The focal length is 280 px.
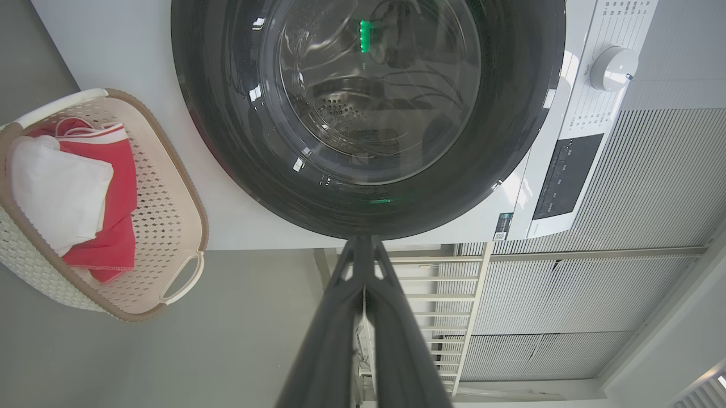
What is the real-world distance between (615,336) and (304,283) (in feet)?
9.197

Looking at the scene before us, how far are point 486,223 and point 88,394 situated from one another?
76.2cm

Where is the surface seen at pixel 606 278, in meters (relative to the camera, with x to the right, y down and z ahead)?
(1.781, 0.440, 2.006)

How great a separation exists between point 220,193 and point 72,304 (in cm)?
26.2

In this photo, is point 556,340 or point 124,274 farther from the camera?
point 556,340

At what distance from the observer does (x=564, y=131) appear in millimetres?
444

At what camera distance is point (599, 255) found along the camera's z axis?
1.888 meters

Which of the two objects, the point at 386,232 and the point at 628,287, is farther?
the point at 628,287

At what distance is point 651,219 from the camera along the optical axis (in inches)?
66.70

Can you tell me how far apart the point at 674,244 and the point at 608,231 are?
526mm

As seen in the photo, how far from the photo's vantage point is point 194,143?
17.77 inches

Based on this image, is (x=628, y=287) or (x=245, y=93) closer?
(x=245, y=93)

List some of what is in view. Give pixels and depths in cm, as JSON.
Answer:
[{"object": "white round dial", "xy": [615, 68], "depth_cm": 37.9}, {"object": "dark display panel", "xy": [567, 175], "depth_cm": 49.9}]

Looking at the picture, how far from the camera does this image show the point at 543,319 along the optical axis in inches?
91.31

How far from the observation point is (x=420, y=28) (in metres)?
0.379

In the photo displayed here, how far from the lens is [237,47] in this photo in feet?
1.149

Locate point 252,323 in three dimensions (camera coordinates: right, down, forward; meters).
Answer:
(-0.411, 0.374, 0.972)

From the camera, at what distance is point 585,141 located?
1.517ft
